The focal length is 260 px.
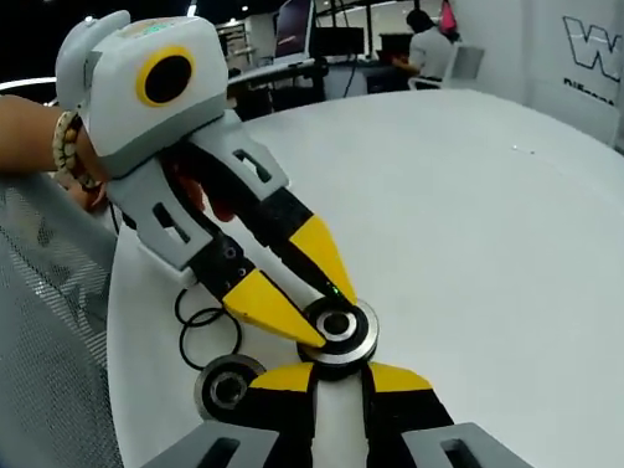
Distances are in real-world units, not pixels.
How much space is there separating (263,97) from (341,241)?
11.555 ft

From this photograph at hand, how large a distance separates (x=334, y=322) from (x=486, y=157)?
0.326 meters

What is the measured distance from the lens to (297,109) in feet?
1.876

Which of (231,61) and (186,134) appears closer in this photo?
(186,134)

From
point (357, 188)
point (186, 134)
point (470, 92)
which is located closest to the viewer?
point (186, 134)

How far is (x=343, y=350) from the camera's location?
0.114 m

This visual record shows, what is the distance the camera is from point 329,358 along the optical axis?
4.42 inches

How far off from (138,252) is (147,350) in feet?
0.394

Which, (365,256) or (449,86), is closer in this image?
(365,256)

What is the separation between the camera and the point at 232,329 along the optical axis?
0.150 metres

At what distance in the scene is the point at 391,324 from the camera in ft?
0.456

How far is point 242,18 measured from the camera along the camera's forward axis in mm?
3706

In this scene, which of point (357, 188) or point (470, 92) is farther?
point (470, 92)

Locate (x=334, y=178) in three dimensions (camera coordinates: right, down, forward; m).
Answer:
(0.024, -0.061, 0.279)

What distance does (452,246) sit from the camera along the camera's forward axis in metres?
0.179

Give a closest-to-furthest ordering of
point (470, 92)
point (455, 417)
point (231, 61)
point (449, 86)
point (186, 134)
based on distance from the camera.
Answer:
point (455, 417), point (186, 134), point (470, 92), point (449, 86), point (231, 61)

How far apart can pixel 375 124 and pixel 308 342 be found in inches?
16.12

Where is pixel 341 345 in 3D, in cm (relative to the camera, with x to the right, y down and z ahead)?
(1.3, 5.3, 11.5)

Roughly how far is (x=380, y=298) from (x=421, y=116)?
451mm

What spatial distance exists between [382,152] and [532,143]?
1.086 ft

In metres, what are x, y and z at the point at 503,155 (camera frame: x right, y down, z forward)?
(0.278, -0.117, 0.298)

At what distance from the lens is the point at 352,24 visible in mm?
3331

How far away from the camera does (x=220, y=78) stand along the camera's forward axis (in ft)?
0.330
